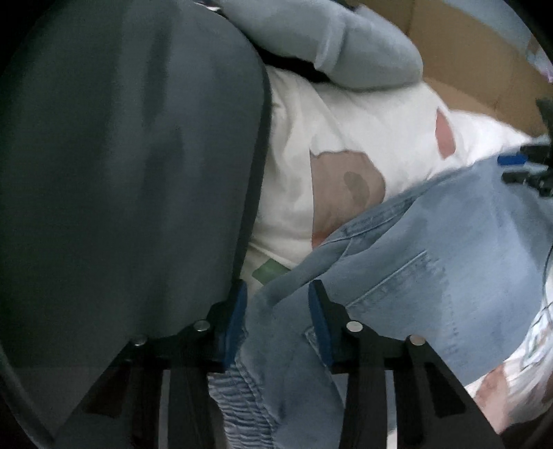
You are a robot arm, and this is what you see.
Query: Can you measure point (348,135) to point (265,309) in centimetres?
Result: ~19.4 cm
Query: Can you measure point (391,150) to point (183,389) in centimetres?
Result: ~25.7 cm
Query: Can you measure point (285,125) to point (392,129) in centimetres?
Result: ~12.7 cm
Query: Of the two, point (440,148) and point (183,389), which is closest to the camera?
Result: Looks like point (183,389).
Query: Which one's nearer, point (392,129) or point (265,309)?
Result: Pretty sure it's point (265,309).
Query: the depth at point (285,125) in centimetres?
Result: Estimated at 18.5 cm.
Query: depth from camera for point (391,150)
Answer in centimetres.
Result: Around 19.9 cm.
